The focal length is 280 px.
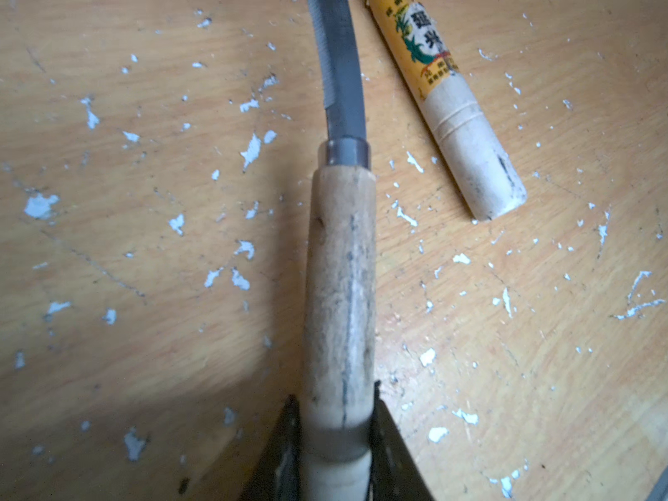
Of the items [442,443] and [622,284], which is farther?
[622,284]

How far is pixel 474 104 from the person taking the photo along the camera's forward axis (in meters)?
0.135

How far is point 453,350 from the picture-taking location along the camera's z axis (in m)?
0.131

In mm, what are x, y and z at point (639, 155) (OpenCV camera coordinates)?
(232, -68, 217)

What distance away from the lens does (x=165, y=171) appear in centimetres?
10.5

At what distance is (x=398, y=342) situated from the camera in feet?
0.402

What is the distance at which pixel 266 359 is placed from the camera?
0.104 metres

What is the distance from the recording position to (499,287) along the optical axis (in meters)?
0.147

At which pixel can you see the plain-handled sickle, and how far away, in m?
(341, 268), 0.084 m

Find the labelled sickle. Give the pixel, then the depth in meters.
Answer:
[461,125], 0.134 meters

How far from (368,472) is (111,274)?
0.101 metres

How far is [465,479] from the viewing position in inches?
4.72

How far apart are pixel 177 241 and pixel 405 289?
0.096m

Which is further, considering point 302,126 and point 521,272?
point 521,272

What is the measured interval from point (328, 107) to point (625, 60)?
30.1 cm

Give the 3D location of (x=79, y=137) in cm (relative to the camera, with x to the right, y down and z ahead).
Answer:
(-9.0, -3.7, 9.8)

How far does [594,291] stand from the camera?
171 millimetres

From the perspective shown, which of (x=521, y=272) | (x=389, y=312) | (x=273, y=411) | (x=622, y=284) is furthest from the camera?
(x=622, y=284)

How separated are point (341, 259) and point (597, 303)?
0.178 m
